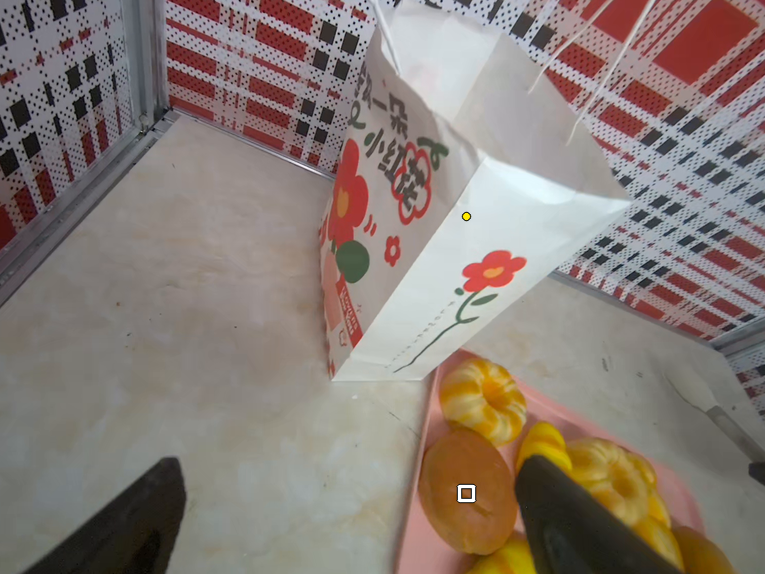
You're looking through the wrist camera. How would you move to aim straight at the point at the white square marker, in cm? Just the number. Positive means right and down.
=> (+10.2, +20.2)
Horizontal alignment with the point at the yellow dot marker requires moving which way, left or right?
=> right
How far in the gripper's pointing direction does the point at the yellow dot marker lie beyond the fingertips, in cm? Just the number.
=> 12.1
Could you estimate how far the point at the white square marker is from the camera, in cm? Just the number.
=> 30.1
